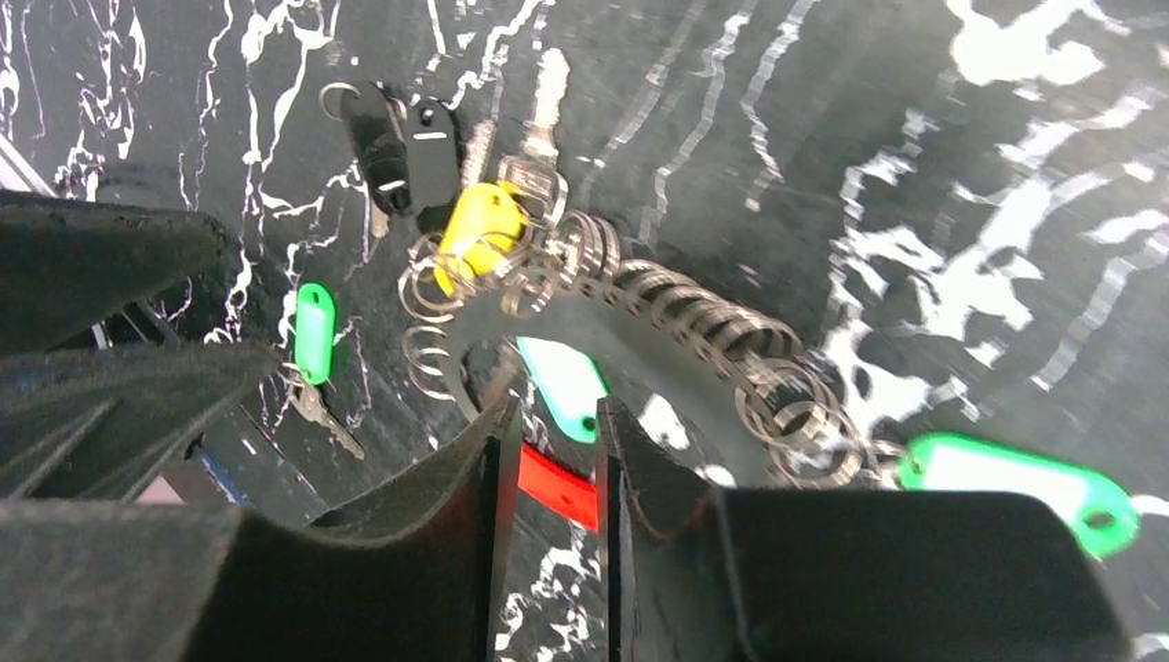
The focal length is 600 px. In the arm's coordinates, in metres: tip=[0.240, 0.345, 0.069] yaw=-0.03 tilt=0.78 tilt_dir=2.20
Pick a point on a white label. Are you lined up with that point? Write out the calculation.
White label: pixel (960, 469)
Spot straight below the gripper: (636, 357)
Gap right in the picture ≈ 0.091 m
Gap up in the picture ≈ -0.016 m
Picture right, in the arm's axes = (cos(yaw), sin(yaw)) = (cos(-0.03), sin(-0.03)) = (1.000, -0.030)
Picture up, in the arm's axes = (-sin(yaw), cos(yaw)) = (0.030, 1.000)
Move = gap right × picture right + gap up × picture up = 0.091 × (1.000, -0.030) + (-0.016) × (0.030, 1.000) = (0.091, -0.019) m
Target = tip + move = (0.240, 0.345) + (0.091, -0.019) = (0.331, 0.326) m
Distance to move = √(0.091² + (-0.019)²) = 0.093 m
Lined up (within 0.02 m)? 0.093 ≥ 0.02, so no
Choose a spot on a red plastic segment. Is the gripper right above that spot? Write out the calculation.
Red plastic segment: pixel (553, 486)
Spot straight below the gripper: (636, 357)
Gap right in the picture ≈ -0.033 m
Gap up in the picture ≈ -0.055 m
Picture right, in the arm's axes = (cos(yaw), sin(yaw)) = (cos(-0.03), sin(-0.03)) = (1.000, -0.030)
Picture up, in the arm's axes = (-sin(yaw), cos(yaw)) = (0.030, 1.000)
Move = gap right × picture right + gap up × picture up = -0.033 × (1.000, -0.030) + (-0.055) × (0.030, 1.000) = (-0.035, -0.054) m
Target = tip + move = (0.240, 0.345) + (-0.035, -0.054) = (0.205, 0.291) m
Distance to move = √((-0.035)² + (-0.054)²) = 0.064 m
Lined up (within 0.02 m)? 0.064 ≥ 0.02, so no
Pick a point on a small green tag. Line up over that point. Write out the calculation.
Small green tag: pixel (314, 302)
Spot straight below the gripper: (636, 357)
Gap right in the picture ≈ -0.157 m
Gap up in the picture ≈ 0.000 m
Picture right, in the arm's axes = (cos(yaw), sin(yaw)) = (cos(-0.03), sin(-0.03)) = (1.000, -0.030)
Picture up, in the arm's axes = (-sin(yaw), cos(yaw)) = (0.030, 1.000)
Move = gap right × picture right + gap up × picture up = -0.157 × (1.000, -0.030) + 0.000 × (0.030, 1.000) = (-0.157, 0.005) m
Target = tip + move = (0.240, 0.345) + (-0.157, 0.005) = (0.083, 0.350) m
Distance to move = √((-0.157)² + 0.005²) = 0.157 m
Already lined up (within 0.02 m)? 0.157 ≥ 0.02, so no
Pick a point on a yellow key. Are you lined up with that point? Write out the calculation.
Yellow key: pixel (484, 228)
Spot straight below the gripper: (636, 357)
Gap right in the picture ≈ -0.053 m
Gap up in the picture ≈ 0.038 m
Picture right, in the arm's axes = (cos(yaw), sin(yaw)) = (cos(-0.03), sin(-0.03)) = (1.000, -0.030)
Picture up, in the arm's axes = (-sin(yaw), cos(yaw)) = (0.030, 1.000)
Move = gap right × picture right + gap up × picture up = -0.053 × (1.000, -0.030) + 0.038 × (0.030, 1.000) = (-0.052, 0.040) m
Target = tip + move = (0.240, 0.345) + (-0.052, 0.040) = (0.188, 0.385) m
Distance to move = √((-0.052)² + 0.040²) = 0.066 m
Lined up (within 0.02 m)? 0.066 ≥ 0.02, so no
